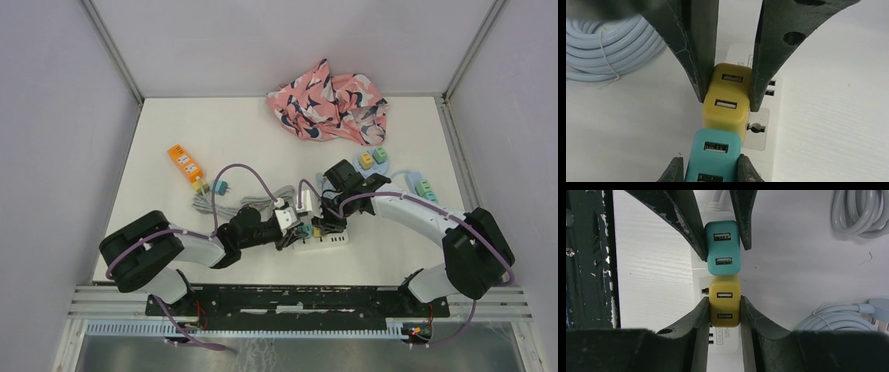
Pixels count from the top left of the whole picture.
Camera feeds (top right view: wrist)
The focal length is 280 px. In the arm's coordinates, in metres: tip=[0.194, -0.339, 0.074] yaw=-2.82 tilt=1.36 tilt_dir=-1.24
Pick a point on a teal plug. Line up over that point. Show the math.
Teal plug: pixel (712, 175)
Going straight down, the gripper lands at: (710, 152)
Gap right in the picture: about 0.001 m
Gap up in the picture: about -0.015 m
Picture right, in the arm's axes = (cos(yaw), sin(yaw)) = (cos(-2.82), sin(-2.82)) = (-0.949, -0.316)
Picture up, in the arm's axes = (-sin(yaw), cos(yaw)) = (0.316, -0.949)
Move = gap right * picture right + gap up * picture up = 0.001 * (-0.949, -0.316) + (-0.015) * (0.316, -0.949) = (-0.006, 0.014) m
Goal = tip + move = (0.194, -0.339) + (-0.006, 0.014) = (0.188, -0.325) m
Length of the move = sqrt((-0.006)^2 + 0.014^2) = 0.015 m
Lined up before moving (within 0.02 m)? 0.015 < 0.02, so yes
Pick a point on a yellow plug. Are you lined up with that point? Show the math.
Yellow plug: pixel (727, 101)
Going straight down, the gripper lands at: (710, 152)
Gap right in the picture: about 0.010 m
Gap up in the picture: about 0.026 m
Picture right, in the arm's axes = (cos(yaw), sin(yaw)) = (cos(-2.82), sin(-2.82)) = (-0.949, -0.316)
Picture up, in the arm's axes = (-sin(yaw), cos(yaw)) = (0.316, -0.949)
Move = gap right * picture right + gap up * picture up = 0.010 * (-0.949, -0.316) + 0.026 * (0.316, -0.949) = (-0.001, -0.028) m
Goal = tip + move = (0.194, -0.339) + (-0.001, -0.028) = (0.193, -0.367) m
Length of the move = sqrt((-0.001)^2 + (-0.028)^2) = 0.028 m
Lined up (within 0.02 m)? 0.028 >= 0.02, so no
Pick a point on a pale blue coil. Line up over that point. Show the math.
Pale blue coil: pixel (605, 41)
Going straight down, the gripper lands at: (710, 152)
Gap right in the picture: about -0.087 m
Gap up in the picture: about 0.108 m
Picture right, in the arm's axes = (cos(yaw), sin(yaw)) = (cos(-2.82), sin(-2.82)) = (-0.949, -0.316)
Picture up, in the arm's axes = (-sin(yaw), cos(yaw)) = (0.316, -0.949)
Move = gap right * picture right + gap up * picture up = -0.087 * (-0.949, -0.316) + 0.108 * (0.316, -0.949) = (0.117, -0.075) m
Goal = tip + move = (0.194, -0.339) + (0.117, -0.075) = (0.311, -0.414) m
Length of the move = sqrt(0.117^2 + (-0.075)^2) = 0.139 m
Lined up before moving (within 0.02 m)? 0.139 >= 0.02, so no
